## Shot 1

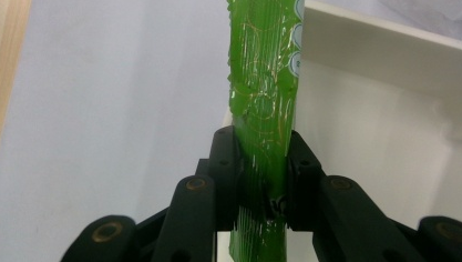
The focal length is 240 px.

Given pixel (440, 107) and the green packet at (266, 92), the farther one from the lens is pixel (440, 107).
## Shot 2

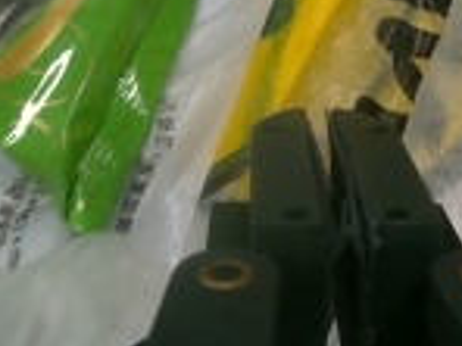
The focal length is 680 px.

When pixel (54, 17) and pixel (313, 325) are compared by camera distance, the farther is pixel (54, 17).
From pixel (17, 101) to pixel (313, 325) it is 6.9 centimetres.
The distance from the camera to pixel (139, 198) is 13.0 centimetres.
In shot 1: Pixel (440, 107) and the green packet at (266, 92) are 20.2 centimetres apart.
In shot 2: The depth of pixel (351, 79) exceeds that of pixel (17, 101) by 3.1 centimetres.
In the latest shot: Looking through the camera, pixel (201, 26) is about 15.4 centimetres away.
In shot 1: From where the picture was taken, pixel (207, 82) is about 21.6 centimetres away.
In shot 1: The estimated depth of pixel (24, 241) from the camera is 22.8 centimetres.
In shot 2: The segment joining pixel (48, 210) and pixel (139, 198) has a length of 1.9 centimetres.
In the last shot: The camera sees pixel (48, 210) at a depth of 13.4 centimetres.
